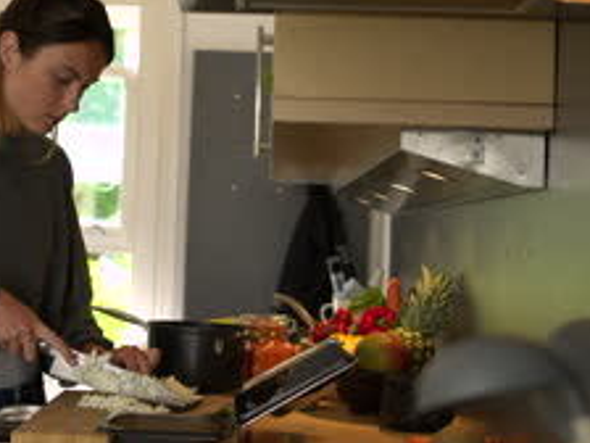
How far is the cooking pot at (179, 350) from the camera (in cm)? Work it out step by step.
Edge pixels: (92, 309), (246, 328)
Physical size ≈ 25.9 cm
Apparent size = √((246 - 92)² + (328 - 309)²) = 155 px
Focal length ≈ 1160 px
Depth = focal length · physical size / apparent size = 1160 · 25.9 / 155 = 193.8 cm
